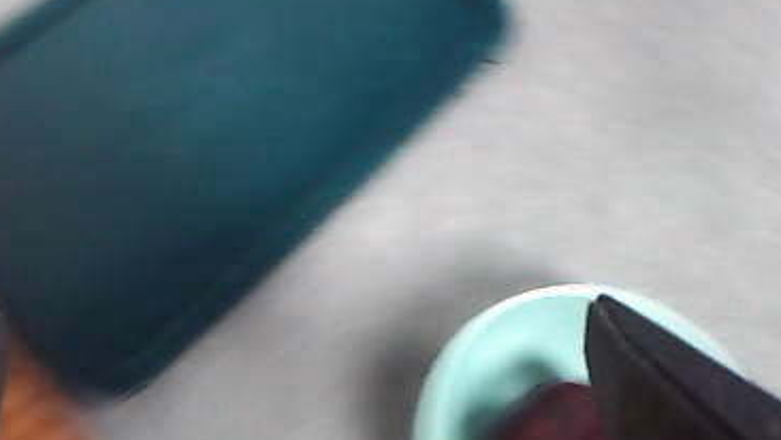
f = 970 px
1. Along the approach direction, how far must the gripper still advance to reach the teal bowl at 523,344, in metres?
around 0.22 m
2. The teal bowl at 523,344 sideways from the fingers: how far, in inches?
3 in right
